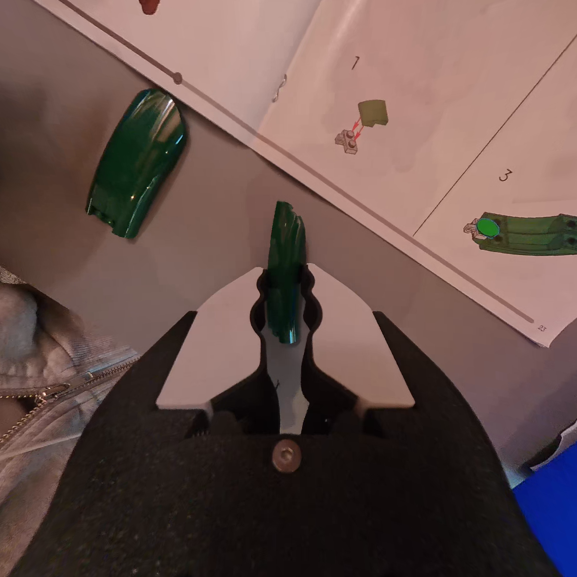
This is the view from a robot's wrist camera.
Depth to the point at (553, 384), please. (Unit: centimetres)
Answer: 14 cm
Depth to the point at (272, 159), please. (Unit: centimetres)
Answer: 13 cm
Depth to the point at (88, 525), please. (Unit: centimetres)
Answer: 4 cm
Depth to the point at (433, 227), please. (Unit: centimetres)
Answer: 13 cm
Depth to the point at (573, 94), please. (Unit: centimetres)
Answer: 10 cm
Depth to the point at (12, 482), please. (Unit: centimetres)
Answer: 14 cm
